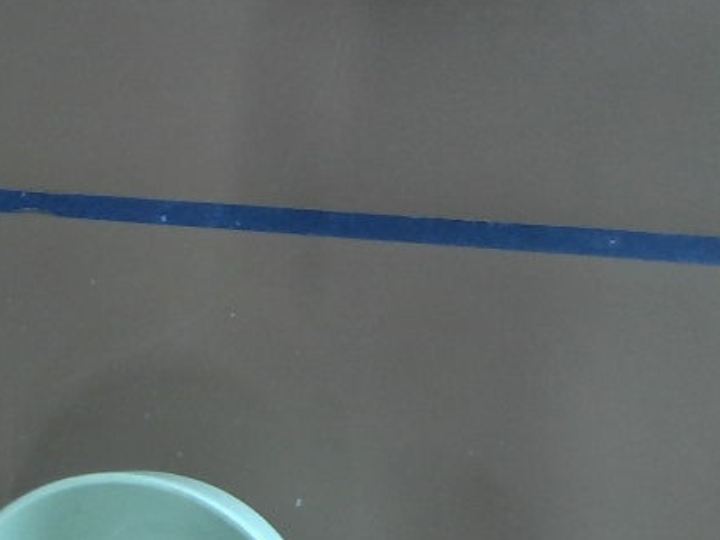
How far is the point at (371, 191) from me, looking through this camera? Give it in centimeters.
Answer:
Roughly 29.6 cm.
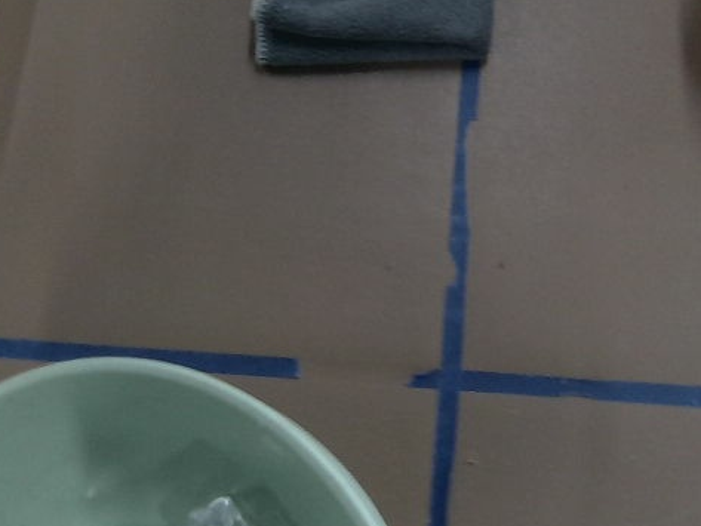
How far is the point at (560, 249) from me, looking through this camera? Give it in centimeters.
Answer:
Roughly 33.6 cm.
